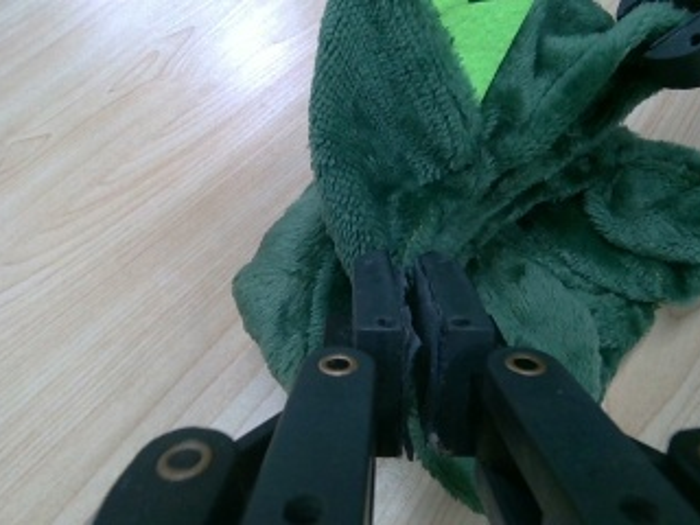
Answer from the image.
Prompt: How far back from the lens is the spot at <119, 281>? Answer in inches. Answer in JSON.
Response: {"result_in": 7.7}

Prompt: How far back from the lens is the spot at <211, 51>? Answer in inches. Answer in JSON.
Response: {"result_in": 10.2}

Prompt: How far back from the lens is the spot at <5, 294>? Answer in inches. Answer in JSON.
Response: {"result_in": 7.8}

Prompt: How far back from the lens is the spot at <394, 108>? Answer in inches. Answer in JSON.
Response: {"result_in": 3.8}

